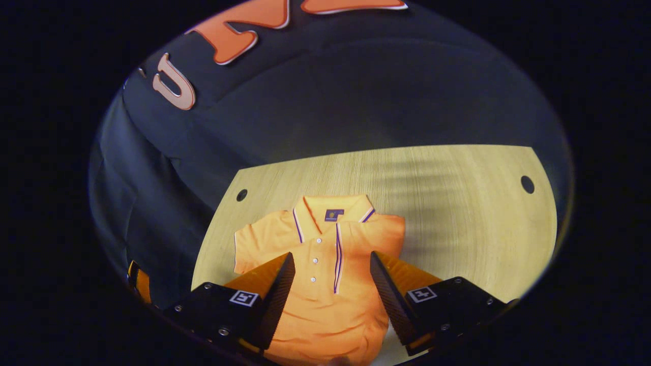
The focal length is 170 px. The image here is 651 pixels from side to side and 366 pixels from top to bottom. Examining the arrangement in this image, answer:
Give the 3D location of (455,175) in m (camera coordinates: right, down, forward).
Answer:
(0.268, -0.029, 0.263)

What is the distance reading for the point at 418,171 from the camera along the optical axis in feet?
1.010

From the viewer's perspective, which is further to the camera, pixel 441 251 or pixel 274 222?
pixel 274 222

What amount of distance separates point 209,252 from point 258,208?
0.869 ft

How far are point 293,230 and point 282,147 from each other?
27.2 centimetres

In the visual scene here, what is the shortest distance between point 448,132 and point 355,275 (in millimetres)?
370

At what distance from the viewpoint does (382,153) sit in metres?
0.377

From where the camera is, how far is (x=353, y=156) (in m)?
0.409

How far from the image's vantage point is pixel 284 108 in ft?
1.011

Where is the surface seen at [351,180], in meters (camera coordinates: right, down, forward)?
(0.056, -0.019, 0.366)

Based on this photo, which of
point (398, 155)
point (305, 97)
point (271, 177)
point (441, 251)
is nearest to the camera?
point (441, 251)

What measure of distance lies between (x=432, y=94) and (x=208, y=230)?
2.538ft

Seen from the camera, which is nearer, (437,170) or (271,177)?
(437,170)

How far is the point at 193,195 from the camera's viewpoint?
24.08 inches

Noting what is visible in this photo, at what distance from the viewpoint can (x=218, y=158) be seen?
1.797 feet

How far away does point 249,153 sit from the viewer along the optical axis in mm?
508

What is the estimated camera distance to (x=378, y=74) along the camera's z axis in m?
0.195

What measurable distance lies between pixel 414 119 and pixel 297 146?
30.8 cm

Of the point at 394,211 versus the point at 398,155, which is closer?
the point at 394,211

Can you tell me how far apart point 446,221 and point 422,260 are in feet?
0.281

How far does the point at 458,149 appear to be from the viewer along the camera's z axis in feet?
0.953

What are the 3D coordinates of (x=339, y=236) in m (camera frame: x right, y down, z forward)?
(0.023, 0.097, 0.276)

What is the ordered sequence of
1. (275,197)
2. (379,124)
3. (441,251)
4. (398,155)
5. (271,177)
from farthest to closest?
(271,177)
(275,197)
(398,155)
(379,124)
(441,251)
